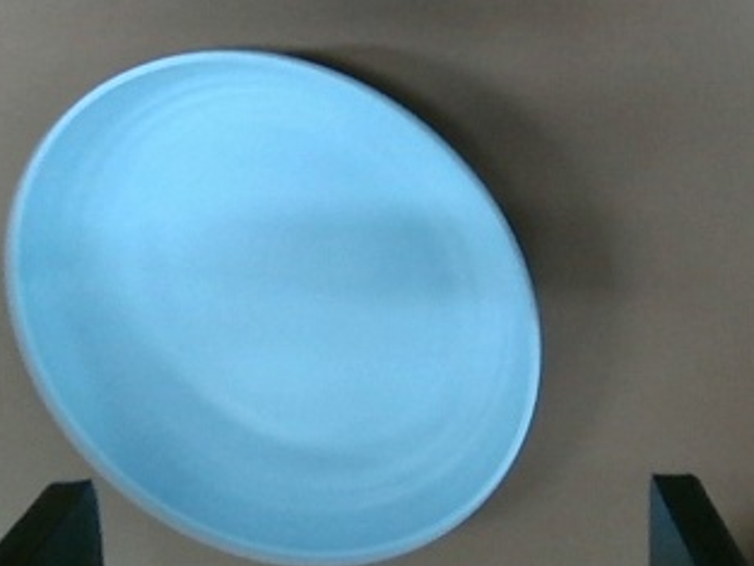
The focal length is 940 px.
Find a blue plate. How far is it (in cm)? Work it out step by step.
Pixel: (273, 302)
Edge pixels: (74, 109), (473, 508)
Apparent span = √((473 − 74)² + (508 − 109)²) = 564 px
Actual span ≈ 19.6 cm
Depth = focal length × actual span ÷ apparent span = 940 × 19.6 ÷ 564 = 32.7 cm
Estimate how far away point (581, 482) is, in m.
0.341
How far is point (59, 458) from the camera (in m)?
0.401
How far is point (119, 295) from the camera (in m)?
0.363
